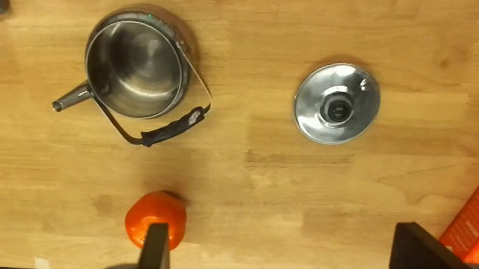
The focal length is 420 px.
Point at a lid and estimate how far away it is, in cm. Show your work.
Location: (338, 94)
Endpoints: (294, 103), (379, 103)
Size in the image = 379 − 294 = 85 px
True size ≈ 9.4 cm
Distance = focal length × true size / size in the image = 420 × 9.4 / 85 = 46.4 cm
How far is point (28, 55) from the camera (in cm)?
50.1
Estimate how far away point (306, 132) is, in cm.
50.1
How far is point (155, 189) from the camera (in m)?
0.58
